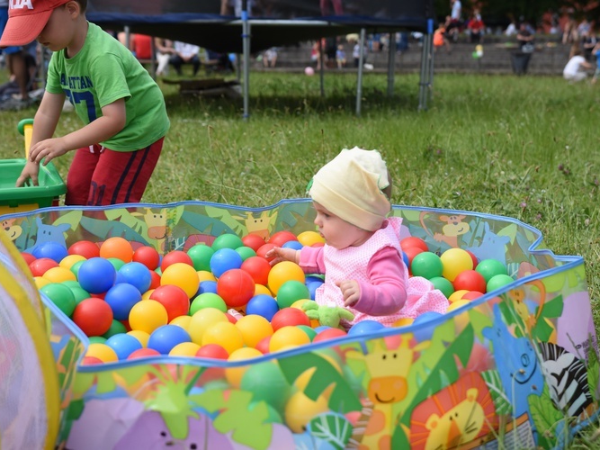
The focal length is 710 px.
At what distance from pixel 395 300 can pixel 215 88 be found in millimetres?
6724

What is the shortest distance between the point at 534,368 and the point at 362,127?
356 cm

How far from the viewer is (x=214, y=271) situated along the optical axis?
2680 mm

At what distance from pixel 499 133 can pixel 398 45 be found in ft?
56.1

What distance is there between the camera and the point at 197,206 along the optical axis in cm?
286

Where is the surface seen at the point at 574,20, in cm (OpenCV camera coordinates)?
(992, -740, 2563)

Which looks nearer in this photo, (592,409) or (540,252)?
(592,409)

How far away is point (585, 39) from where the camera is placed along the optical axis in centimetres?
2148

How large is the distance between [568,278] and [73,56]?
1999 mm

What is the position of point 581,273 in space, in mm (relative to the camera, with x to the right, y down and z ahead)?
(714, 122, 1797)

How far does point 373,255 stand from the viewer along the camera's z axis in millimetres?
2136

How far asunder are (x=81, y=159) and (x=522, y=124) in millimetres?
3222

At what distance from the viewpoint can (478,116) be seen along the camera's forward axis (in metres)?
5.94

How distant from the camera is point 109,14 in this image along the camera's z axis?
5843 millimetres

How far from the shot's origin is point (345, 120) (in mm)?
5676

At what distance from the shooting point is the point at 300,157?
4.14m

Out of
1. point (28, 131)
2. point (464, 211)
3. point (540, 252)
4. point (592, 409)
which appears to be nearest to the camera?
point (592, 409)

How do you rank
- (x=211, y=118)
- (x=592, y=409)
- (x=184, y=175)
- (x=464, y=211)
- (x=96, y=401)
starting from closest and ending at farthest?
1. (x=96, y=401)
2. (x=592, y=409)
3. (x=464, y=211)
4. (x=184, y=175)
5. (x=211, y=118)

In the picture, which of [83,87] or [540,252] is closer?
[540,252]

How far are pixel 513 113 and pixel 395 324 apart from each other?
461 centimetres

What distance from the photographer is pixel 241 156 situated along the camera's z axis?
4.29 meters

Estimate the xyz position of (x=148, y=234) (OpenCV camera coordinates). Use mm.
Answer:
(-605, 38, 2859)

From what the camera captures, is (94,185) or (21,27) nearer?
(21,27)
